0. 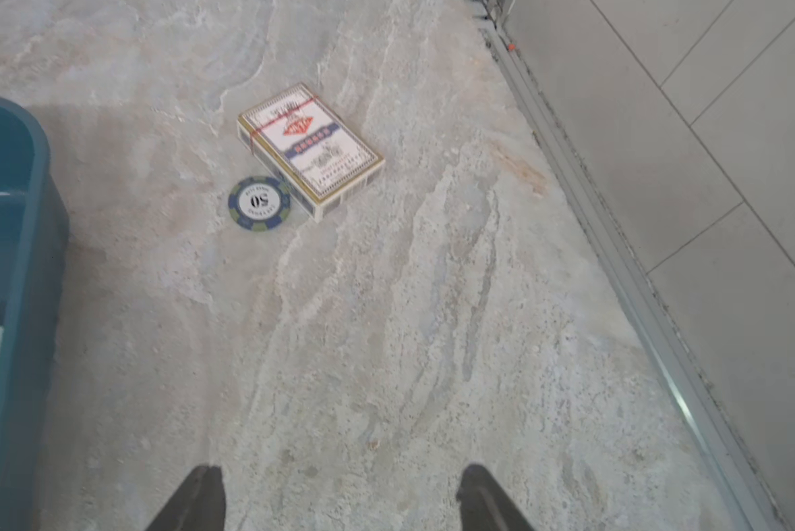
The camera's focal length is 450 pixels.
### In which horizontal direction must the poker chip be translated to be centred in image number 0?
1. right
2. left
1.

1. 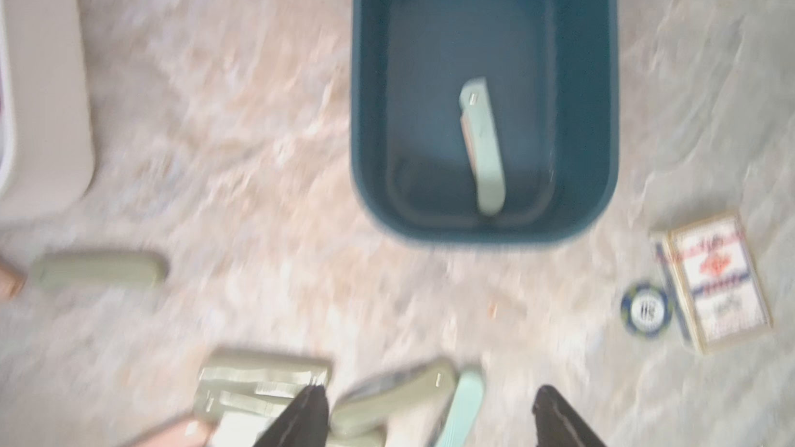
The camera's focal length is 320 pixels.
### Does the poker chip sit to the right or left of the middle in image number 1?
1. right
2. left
1.

